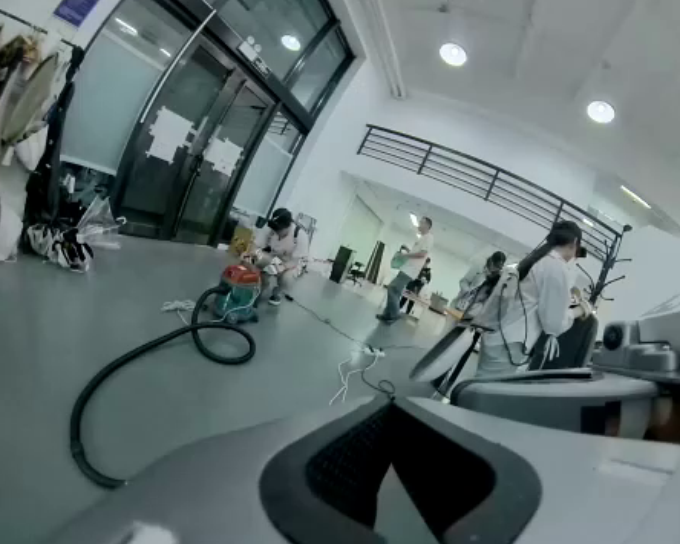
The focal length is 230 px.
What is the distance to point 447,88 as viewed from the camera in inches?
159.57

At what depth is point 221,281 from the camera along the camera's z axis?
5.714ft

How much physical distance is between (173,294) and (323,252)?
15.376 feet

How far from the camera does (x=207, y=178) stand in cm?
314.3

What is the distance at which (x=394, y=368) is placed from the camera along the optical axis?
2107 mm

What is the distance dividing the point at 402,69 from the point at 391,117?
1165 mm

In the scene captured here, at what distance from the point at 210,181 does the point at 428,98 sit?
5134mm

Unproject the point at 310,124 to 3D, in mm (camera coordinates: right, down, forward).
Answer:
(-669, -2853, 4189)

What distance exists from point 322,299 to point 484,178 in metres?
4.109

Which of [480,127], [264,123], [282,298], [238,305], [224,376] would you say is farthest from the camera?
[480,127]

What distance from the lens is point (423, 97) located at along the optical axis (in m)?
4.718

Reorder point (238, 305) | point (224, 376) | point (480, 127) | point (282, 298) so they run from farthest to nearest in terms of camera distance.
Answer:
point (480, 127), point (282, 298), point (238, 305), point (224, 376)

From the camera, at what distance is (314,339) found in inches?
84.71

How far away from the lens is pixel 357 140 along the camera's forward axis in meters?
5.231

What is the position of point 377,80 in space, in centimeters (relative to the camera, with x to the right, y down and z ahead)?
(66.8, -448.6, 452.0)

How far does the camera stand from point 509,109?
356.2 cm

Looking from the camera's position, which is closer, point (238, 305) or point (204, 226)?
point (238, 305)

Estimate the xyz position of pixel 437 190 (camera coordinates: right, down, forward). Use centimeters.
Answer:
(199.1, -175.3, 445.1)

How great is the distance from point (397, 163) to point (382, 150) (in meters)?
0.524

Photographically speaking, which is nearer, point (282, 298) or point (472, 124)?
point (282, 298)

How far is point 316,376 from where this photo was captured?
1578mm

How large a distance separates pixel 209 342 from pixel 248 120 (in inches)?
129.94

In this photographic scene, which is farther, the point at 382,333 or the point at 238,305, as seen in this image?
the point at 382,333
